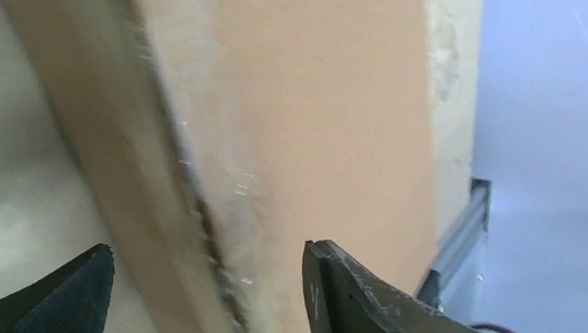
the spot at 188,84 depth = 129 millimetres
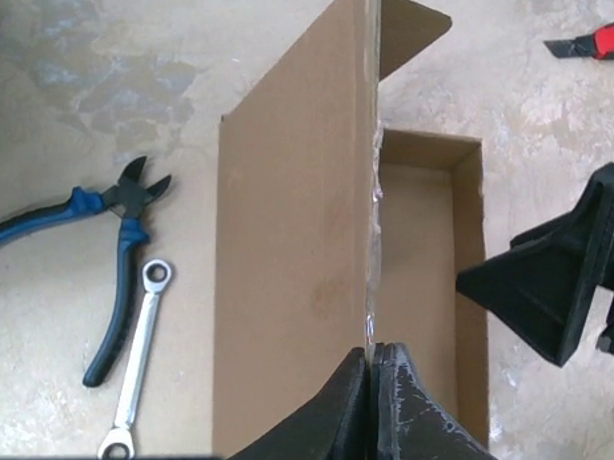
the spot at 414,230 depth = 447 millimetres
